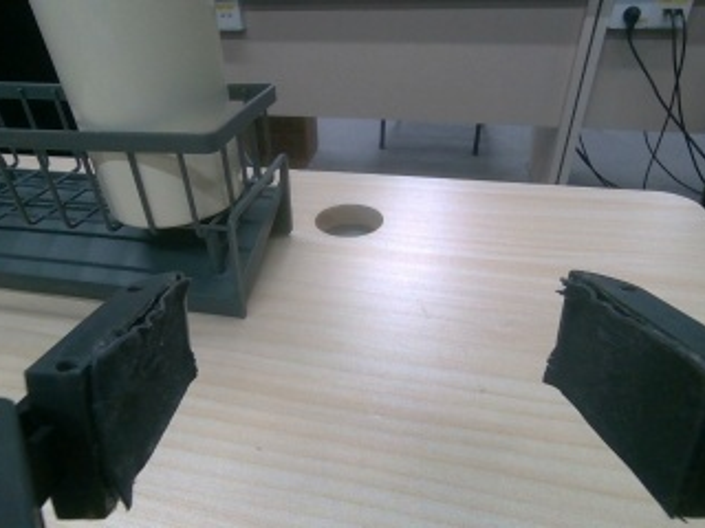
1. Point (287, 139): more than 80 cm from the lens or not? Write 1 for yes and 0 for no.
1
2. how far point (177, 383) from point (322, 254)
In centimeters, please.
22.9 cm
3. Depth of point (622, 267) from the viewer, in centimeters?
30.1 cm
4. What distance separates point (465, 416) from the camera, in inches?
8.2 in
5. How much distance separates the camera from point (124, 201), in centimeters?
24.4 cm
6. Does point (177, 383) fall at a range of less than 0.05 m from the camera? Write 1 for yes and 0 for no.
0
